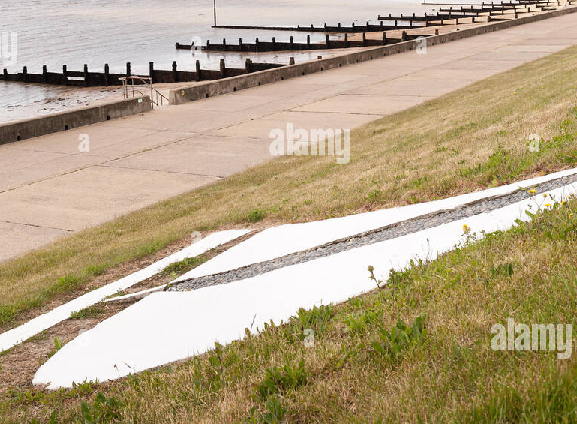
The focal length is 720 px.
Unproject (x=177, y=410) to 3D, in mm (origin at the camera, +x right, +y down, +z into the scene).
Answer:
(-709, 1266, 4678)

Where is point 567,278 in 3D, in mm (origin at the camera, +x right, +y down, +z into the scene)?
(1861, 444, 4746)

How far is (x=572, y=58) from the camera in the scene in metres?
27.0

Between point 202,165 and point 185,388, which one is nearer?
point 185,388

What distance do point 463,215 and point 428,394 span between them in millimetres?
4626

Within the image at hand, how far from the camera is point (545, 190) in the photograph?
25.7ft

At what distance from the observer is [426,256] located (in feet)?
22.7

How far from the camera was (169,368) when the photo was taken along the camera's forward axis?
5699 millimetres

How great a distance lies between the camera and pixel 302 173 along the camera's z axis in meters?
15.1

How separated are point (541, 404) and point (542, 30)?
168ft

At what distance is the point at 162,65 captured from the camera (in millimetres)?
61144

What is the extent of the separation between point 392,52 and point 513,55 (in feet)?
23.9

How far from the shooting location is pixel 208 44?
6983cm

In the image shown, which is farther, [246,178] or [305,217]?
[246,178]

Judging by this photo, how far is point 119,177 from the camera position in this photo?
16904 millimetres

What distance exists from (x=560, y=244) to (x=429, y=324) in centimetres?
139

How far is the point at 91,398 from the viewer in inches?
216

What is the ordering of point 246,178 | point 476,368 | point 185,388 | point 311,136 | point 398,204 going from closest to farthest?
point 476,368 < point 185,388 < point 398,204 < point 246,178 < point 311,136

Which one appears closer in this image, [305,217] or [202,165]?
[305,217]

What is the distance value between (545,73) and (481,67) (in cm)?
803

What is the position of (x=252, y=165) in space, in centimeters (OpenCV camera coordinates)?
(-88, -115, 1756)

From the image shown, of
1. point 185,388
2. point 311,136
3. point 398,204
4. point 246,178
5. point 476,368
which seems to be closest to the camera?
point 476,368

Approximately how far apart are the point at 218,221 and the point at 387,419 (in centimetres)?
851
